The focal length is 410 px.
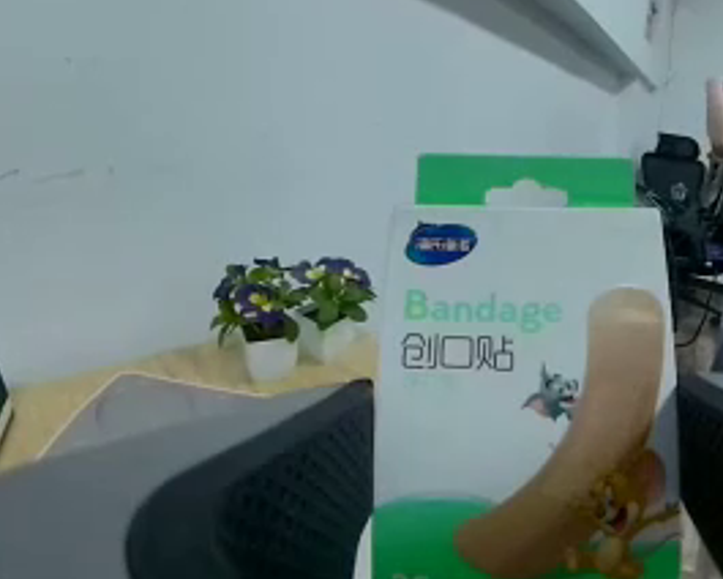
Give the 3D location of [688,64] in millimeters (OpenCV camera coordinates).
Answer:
(2241, -1547, 1951)

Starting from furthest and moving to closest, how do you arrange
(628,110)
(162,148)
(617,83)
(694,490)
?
1. (628,110)
2. (617,83)
3. (162,148)
4. (694,490)

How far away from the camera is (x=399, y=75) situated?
29.16 inches

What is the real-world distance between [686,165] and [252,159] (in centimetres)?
265.1

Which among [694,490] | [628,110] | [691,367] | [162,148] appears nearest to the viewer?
[694,490]

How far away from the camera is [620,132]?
1.99 metres

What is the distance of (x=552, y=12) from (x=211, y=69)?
1096mm

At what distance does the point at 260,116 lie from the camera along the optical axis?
59.8 cm

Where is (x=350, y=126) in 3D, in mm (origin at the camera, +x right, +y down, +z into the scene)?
(-30, -285, 715)

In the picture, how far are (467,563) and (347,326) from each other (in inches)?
20.44

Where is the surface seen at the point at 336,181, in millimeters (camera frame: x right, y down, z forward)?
(-49, -190, 745)

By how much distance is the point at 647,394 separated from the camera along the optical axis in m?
0.07

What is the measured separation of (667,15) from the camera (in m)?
1.77

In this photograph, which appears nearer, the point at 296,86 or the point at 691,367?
the point at 296,86

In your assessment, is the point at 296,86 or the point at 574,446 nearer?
the point at 574,446

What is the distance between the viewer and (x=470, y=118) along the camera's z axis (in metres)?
0.95

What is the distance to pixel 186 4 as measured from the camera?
1.510 feet

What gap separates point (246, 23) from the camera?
0.52m

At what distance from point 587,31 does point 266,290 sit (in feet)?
4.66

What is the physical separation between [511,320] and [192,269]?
0.61 m

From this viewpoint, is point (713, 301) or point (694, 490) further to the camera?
point (713, 301)

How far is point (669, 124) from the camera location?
219.9 centimetres

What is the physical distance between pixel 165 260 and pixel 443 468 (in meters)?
0.58
